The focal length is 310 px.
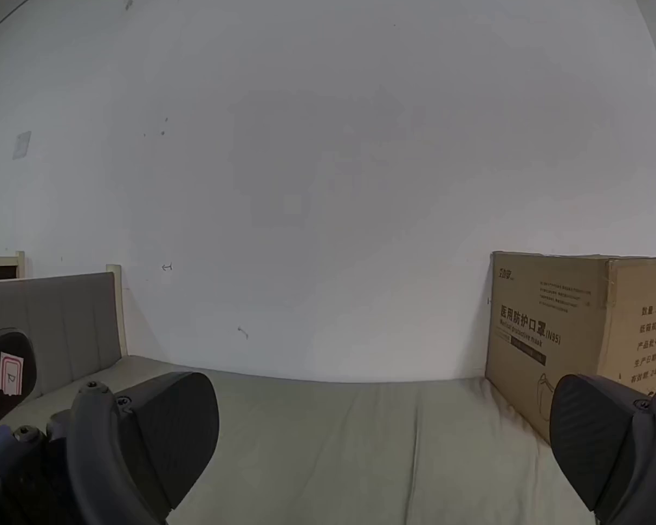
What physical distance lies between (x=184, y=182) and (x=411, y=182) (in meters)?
0.878

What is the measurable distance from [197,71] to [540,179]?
4.944 feet

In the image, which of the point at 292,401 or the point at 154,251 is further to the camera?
the point at 154,251

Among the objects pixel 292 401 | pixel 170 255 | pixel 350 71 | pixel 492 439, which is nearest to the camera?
pixel 492 439

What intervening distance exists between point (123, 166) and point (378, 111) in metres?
1.128

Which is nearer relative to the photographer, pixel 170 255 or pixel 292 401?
pixel 292 401

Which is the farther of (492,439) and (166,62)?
(166,62)

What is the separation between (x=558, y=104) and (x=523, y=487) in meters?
1.387

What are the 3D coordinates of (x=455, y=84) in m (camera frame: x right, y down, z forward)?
(0.476, -0.693, 0.987)

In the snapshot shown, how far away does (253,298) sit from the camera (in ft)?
3.660

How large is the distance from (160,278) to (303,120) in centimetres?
83.7

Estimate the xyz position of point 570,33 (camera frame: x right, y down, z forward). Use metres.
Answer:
(1.143, -1.122, 0.876)

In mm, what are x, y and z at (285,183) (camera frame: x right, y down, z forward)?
(-157, -277, 1080)

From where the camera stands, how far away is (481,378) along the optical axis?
1.024m

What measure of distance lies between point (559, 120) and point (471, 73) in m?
0.441

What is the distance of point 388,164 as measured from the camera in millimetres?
1037

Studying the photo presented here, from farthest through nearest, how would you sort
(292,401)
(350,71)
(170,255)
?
(170,255) > (350,71) > (292,401)

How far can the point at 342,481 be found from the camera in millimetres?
557

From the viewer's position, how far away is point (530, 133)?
0.960 meters

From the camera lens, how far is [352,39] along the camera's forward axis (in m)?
1.021

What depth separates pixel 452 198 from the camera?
1.018m

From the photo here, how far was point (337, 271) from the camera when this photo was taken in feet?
3.531

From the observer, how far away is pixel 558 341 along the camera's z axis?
0.598 m
